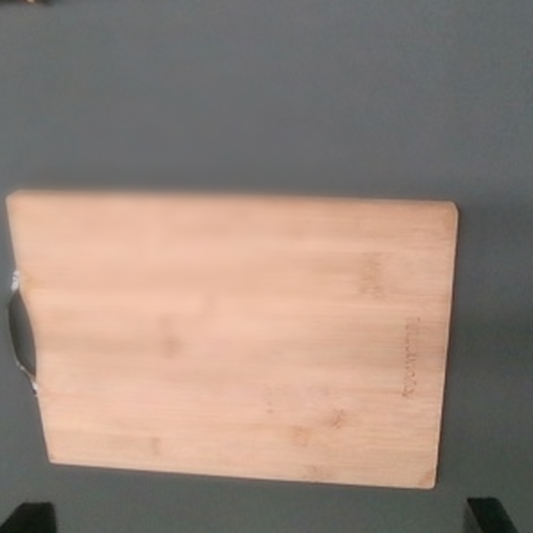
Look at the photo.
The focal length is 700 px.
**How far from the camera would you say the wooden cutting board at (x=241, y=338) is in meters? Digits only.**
0.535

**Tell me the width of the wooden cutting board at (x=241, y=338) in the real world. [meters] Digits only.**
0.326

